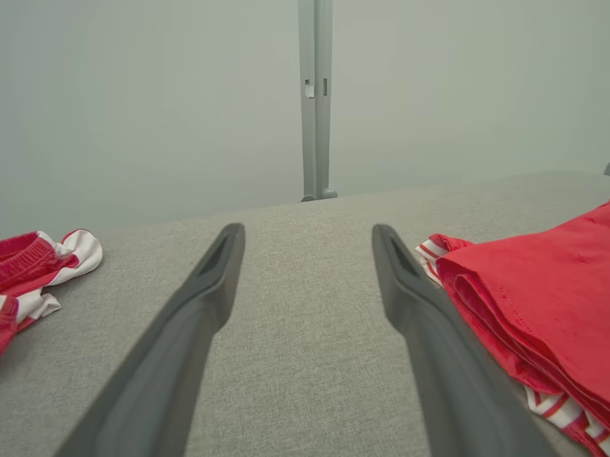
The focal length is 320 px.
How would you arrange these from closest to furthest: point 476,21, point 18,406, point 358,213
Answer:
point 18,406 < point 358,213 < point 476,21

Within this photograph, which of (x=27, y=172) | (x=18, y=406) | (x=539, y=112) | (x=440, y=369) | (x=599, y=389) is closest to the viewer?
(x=440, y=369)

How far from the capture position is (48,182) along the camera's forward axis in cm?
63.3

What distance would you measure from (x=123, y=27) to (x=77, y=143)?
0.240 metres

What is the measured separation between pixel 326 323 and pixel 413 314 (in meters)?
0.185

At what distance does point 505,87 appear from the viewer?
0.789 metres

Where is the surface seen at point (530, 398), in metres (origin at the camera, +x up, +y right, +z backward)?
(-0.107, 0.142, -0.203)

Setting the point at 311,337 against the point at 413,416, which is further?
the point at 311,337

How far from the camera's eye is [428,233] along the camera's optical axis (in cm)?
36.6

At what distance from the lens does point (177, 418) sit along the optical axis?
62 mm

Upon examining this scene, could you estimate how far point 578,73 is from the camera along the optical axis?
81.7cm

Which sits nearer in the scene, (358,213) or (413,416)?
(413,416)

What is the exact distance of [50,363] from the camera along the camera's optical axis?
0.231 meters

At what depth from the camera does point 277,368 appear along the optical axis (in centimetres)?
22.6

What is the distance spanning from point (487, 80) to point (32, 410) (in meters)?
0.967

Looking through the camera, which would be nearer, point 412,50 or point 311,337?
point 311,337

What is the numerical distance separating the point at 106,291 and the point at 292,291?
0.177 metres

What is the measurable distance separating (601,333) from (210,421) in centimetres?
26.2

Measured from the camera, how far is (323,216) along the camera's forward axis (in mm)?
421

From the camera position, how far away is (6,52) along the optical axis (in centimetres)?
51.4

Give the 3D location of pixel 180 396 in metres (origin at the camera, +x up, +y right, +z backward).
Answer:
(-0.033, -0.024, -0.063)

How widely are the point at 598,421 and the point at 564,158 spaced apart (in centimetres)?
102.9

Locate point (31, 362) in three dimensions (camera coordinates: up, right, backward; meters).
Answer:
(-0.101, -0.205, -0.232)
